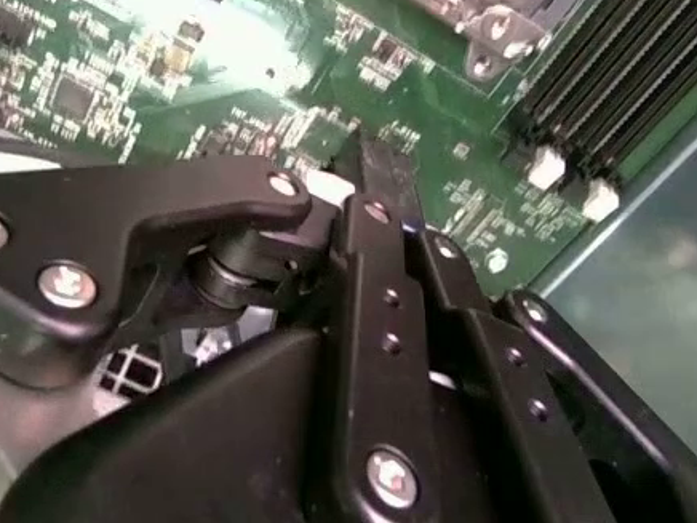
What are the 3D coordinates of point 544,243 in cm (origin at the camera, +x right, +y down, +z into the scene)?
(6.6, -0.6, 21.8)

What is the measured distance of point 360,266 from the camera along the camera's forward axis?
0.104 meters

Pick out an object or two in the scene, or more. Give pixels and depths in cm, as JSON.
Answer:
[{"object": "motherboard", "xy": [211, 75], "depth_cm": 18.5}]

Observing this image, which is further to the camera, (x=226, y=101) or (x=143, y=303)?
(x=226, y=101)

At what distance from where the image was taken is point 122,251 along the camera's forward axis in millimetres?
82

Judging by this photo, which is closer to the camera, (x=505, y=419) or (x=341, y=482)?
(x=341, y=482)

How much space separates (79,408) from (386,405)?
3.6cm

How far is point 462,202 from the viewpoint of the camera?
0.209 meters

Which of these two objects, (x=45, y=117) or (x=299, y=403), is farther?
(x=45, y=117)

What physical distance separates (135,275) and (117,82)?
0.371ft

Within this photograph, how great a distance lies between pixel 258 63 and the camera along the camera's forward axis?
183mm

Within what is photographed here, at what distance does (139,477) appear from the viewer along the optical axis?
0.201 feet

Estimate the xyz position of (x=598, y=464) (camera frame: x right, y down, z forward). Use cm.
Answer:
(4.1, 3.3, 10.9)

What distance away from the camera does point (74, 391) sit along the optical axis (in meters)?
0.075

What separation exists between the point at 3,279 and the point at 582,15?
0.526ft

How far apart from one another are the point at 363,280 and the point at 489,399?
0.025m

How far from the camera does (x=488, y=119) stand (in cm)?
19.1

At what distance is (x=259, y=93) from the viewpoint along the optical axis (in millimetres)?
188
